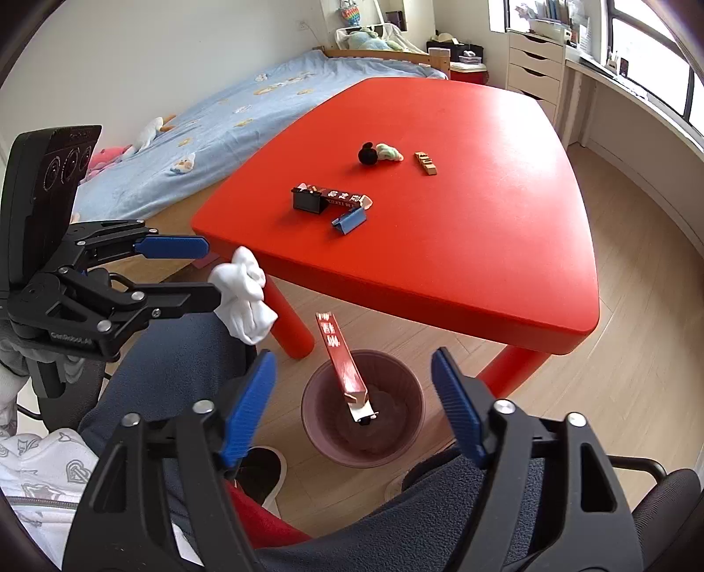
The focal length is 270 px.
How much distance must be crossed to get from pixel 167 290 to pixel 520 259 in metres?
0.275

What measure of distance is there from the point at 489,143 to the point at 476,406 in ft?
1.359

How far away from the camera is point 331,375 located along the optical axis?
1.607ft

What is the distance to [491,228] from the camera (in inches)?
9.61

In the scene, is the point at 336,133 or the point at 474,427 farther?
the point at 336,133

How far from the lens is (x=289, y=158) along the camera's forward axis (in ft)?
1.277

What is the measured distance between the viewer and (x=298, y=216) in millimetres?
298

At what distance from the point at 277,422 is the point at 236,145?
0.759 m

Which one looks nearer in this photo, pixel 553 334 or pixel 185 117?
pixel 553 334

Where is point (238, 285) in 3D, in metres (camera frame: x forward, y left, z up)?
(0.145, 0.065, 0.000)

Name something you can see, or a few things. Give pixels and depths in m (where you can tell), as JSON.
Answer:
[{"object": "bin", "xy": [310, 423], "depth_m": 0.428}, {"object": "long red packet", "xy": [341, 359]}]

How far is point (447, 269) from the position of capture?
225mm

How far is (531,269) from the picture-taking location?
0.209 m

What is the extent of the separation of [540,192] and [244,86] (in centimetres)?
171.3

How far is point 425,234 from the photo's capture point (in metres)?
0.252

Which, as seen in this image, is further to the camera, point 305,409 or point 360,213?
point 305,409

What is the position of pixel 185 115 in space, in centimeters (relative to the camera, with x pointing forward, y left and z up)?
(115.6, 100.0, 101.8)

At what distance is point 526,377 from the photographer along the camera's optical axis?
0.291 m
